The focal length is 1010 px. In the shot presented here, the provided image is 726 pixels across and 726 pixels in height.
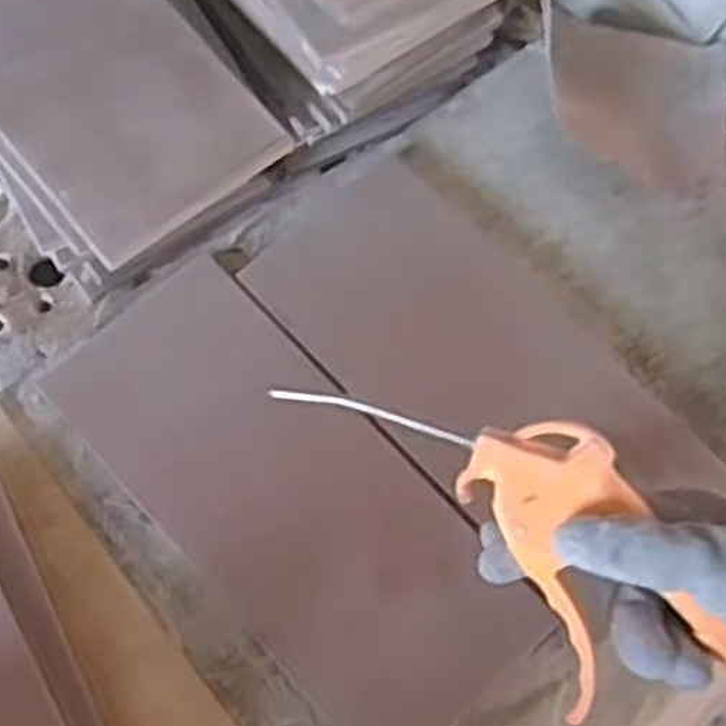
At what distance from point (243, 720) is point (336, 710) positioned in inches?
1.85

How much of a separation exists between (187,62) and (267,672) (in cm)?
33.1

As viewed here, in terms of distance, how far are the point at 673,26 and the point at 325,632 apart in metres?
0.451

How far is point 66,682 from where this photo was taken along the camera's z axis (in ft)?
1.540

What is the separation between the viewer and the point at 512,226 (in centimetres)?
62.9

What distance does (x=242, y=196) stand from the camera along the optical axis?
62.9cm

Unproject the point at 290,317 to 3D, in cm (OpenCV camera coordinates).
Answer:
(-4.2, -2.4, 56.4)

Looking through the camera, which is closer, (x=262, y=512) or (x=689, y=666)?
(x=689, y=666)

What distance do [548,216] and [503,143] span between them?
5.4cm

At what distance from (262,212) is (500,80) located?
182 millimetres

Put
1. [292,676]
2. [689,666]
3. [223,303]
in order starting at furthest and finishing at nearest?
[223,303]
[292,676]
[689,666]

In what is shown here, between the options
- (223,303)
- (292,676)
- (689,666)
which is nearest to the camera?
(689,666)

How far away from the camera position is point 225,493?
1.752ft

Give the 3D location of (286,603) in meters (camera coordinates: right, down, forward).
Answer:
(-0.041, 0.126, 0.517)

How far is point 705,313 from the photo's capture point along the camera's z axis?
2.062ft

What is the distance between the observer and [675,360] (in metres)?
0.617

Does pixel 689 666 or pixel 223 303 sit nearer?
pixel 689 666

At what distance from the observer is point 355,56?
22.20 inches

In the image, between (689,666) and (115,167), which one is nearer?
(689,666)

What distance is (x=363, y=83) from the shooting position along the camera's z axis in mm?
599

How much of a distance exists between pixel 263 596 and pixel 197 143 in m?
0.243

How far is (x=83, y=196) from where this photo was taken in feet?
1.699

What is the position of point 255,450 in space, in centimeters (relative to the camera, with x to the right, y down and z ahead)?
(-6.0, 4.8, 54.2)
